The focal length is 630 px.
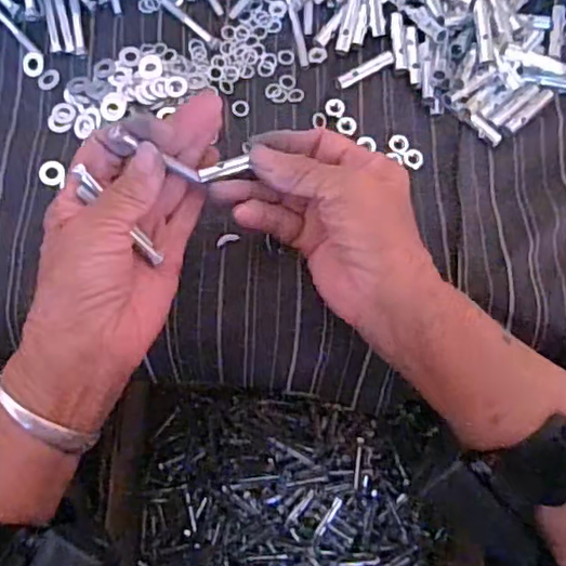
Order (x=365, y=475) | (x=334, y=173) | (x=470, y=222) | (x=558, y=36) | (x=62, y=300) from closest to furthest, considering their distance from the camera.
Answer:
1. (x=62, y=300)
2. (x=334, y=173)
3. (x=470, y=222)
4. (x=558, y=36)
5. (x=365, y=475)

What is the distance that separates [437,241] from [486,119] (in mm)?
99

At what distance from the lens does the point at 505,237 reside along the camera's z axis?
1.391 feet

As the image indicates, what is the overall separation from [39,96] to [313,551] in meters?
0.52

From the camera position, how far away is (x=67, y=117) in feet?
1.46

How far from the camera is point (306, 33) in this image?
18.26 inches

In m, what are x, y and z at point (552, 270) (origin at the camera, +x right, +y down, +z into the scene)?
(0.175, -0.008, 0.419)

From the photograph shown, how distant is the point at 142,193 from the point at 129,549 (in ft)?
1.85

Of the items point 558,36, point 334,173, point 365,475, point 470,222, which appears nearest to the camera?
point 334,173

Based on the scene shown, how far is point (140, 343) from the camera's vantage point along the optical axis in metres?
0.32

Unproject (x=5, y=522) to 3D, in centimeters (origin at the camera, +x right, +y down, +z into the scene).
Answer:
(-12.8, 11.1, 28.6)

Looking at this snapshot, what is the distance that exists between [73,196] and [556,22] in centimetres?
37.4

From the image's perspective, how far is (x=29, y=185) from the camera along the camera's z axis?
422 mm

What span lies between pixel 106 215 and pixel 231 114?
16.2cm

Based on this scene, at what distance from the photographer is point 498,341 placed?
1.070 ft

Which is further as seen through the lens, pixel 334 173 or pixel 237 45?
pixel 237 45

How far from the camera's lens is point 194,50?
458 mm

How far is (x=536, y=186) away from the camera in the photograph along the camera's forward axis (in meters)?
0.44

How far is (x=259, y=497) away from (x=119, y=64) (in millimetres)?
481

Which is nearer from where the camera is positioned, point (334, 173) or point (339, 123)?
point (334, 173)

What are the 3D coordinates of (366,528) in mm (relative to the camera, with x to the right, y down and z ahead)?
(91, 270, 694)

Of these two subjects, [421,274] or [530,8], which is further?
[530,8]

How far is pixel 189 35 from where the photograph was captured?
46.3cm
